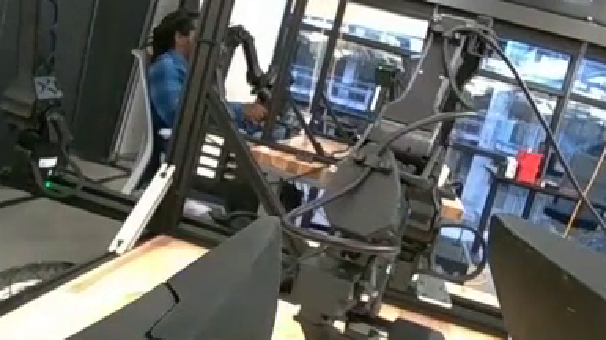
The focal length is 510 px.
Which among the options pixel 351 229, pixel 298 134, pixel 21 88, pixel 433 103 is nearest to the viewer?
pixel 351 229

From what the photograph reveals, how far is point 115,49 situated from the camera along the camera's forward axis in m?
3.636

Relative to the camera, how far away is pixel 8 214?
2885 millimetres

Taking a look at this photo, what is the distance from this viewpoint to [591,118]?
382.3 centimetres

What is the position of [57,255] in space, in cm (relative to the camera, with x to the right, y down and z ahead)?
(-115.3, 40.3, 255.0)

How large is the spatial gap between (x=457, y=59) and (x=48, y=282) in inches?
19.80

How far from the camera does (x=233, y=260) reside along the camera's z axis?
84 mm

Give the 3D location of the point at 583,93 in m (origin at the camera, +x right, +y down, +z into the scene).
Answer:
(2.195, -0.598, 3.817)

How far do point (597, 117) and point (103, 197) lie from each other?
3.987m

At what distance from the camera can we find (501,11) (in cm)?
387.3

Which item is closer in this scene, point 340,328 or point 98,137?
point 340,328

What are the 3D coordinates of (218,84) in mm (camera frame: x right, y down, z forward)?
(-121, -125, 758)

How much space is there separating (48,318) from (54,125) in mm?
399

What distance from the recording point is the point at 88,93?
367.8cm

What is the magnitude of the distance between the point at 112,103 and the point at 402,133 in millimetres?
3555

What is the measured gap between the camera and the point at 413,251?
2.418 feet

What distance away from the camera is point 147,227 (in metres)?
0.780

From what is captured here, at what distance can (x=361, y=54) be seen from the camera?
394.9cm

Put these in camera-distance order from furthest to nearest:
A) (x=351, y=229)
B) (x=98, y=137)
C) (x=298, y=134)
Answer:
(x=98, y=137) → (x=298, y=134) → (x=351, y=229)

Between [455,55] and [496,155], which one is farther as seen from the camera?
[496,155]

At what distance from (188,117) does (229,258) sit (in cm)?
70.7

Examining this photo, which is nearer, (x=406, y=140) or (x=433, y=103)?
(x=406, y=140)

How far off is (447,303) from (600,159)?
3727 millimetres
